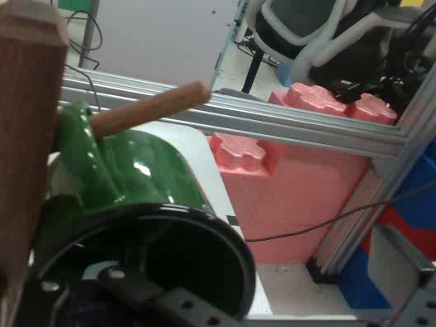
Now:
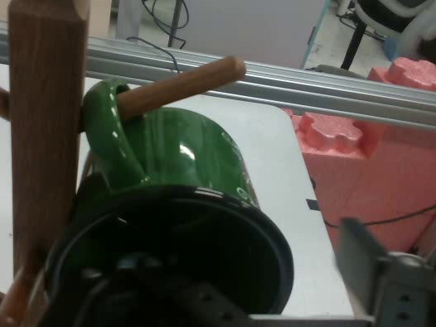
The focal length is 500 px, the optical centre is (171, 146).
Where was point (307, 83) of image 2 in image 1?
[219, 105]
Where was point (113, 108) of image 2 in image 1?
[86, 129]
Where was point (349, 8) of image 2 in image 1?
[245, 36]
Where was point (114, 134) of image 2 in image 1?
[89, 154]
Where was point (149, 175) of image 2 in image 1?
[124, 195]
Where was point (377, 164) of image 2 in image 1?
[280, 180]
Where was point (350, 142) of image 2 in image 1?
[255, 161]
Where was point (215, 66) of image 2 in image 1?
[184, 89]
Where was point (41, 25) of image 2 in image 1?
[25, 47]
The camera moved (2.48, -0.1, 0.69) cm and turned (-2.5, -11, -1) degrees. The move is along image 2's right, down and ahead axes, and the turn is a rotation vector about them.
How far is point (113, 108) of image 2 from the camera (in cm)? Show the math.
Match in image 1: (86, 129)
Lens distortion: small
With the camera's turn undone = (86, 129) rotated by (2.5, 11, 1) degrees = (183, 107)
Disparity in x = 183 - 113 = 70 px
Pixels from centre = 183 - 171 = 12 px
Depth = (focal length · move right - pixels from centre · move ahead) / disparity = (500 · 2.48 - 12 · 0.69) / 70 = (1240 - 8.28) / 70 = 1231.72 / 70 = 17.6 cm
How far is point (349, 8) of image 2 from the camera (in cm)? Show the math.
Match in image 1: (245, 36)
Lens distortion: small
With the camera's turn undone = (245, 36) rotated by (2.5, 11, 1) degrees = (351, 9)
Disparity in x = 351 - 349 = 2 px, too small to triangulate
Depth by eye ≈ 273.7 cm
